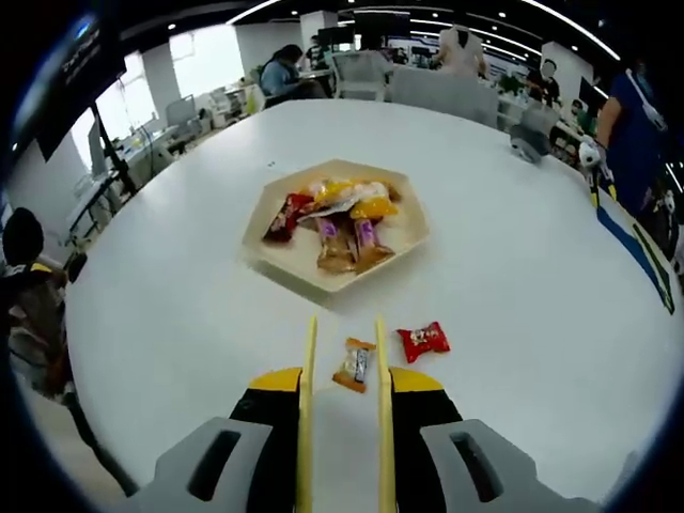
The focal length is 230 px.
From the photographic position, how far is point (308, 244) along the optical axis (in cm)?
24.8

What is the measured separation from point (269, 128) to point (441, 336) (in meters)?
0.682

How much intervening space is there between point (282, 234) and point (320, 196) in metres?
0.065

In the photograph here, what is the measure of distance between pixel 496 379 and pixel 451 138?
1.753 ft

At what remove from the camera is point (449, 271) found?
222 millimetres

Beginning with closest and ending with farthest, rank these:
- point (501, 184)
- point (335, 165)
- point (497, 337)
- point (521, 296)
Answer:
point (497, 337) → point (521, 296) → point (335, 165) → point (501, 184)

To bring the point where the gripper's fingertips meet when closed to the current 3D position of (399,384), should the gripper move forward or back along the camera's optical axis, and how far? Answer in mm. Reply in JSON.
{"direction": "back", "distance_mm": 45}

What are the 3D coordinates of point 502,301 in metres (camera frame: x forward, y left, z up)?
(0.194, -0.164, -0.039)

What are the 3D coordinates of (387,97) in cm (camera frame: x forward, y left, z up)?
(147.7, -34.1, 137.8)

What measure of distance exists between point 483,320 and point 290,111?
2.861 ft

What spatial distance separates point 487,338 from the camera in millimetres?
173

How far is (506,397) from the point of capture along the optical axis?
13.6cm

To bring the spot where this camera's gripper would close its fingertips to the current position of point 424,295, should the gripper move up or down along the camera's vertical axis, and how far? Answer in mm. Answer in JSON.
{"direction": "up", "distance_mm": 25}

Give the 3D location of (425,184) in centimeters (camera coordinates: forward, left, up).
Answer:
(32.3, -12.5, 12.5)

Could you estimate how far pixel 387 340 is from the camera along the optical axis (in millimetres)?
183

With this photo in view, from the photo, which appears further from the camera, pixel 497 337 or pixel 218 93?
pixel 218 93

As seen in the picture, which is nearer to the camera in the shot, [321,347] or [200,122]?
[321,347]

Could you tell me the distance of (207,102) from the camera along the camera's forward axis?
306.7cm

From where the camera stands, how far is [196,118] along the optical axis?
1743 millimetres

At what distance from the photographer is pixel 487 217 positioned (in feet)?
0.894

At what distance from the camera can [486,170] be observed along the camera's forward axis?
0.359 metres

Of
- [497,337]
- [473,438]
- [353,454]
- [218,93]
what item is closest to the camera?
[473,438]

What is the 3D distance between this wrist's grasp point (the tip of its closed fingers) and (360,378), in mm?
44

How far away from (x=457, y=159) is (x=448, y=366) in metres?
0.394

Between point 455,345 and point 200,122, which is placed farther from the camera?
point 200,122

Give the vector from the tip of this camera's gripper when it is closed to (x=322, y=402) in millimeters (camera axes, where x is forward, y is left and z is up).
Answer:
(26, 30, -54)

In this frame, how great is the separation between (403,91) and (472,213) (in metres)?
0.756
